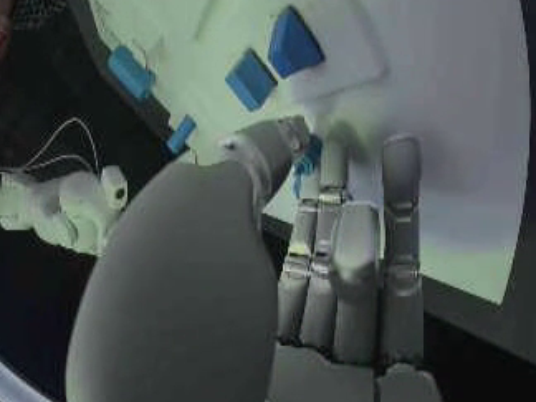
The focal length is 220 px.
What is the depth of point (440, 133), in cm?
7.3
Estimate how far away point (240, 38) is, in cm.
10.9
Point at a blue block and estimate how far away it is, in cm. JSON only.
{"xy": [291, 48], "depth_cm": 7.5}
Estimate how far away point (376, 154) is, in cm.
11.1
